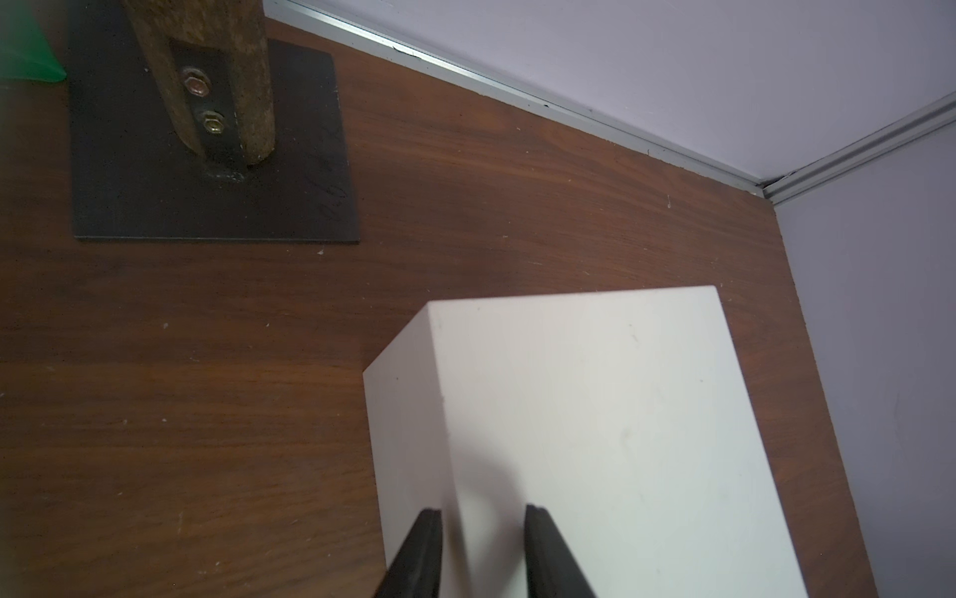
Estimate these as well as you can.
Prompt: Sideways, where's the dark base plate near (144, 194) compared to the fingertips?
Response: 7.5 in left

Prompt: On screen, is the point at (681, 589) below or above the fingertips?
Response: below

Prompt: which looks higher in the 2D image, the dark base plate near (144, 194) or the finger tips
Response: the dark base plate near (144, 194)

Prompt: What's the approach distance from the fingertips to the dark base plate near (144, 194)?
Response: 5.4 in

